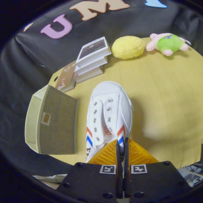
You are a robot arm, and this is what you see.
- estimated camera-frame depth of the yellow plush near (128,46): 32 centimetres.
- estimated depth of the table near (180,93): 22 centimetres.
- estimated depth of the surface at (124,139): 12 centimetres.
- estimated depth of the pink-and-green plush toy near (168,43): 23 centimetres.
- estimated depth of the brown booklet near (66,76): 55 centimetres.
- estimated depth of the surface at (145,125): 24 centimetres.
